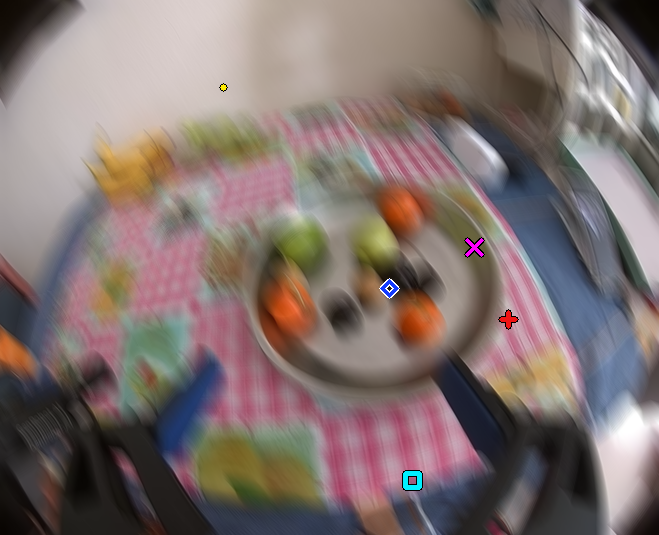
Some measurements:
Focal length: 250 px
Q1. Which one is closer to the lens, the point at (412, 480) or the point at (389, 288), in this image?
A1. The point at (412, 480).

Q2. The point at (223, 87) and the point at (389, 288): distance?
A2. 21.2 inches.

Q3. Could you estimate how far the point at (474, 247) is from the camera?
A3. 8.5 inches.

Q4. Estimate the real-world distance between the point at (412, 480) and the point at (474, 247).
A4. 8.4 inches.

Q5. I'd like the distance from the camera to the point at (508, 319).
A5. 7.6 inches.

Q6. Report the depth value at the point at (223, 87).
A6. 15.3 inches.

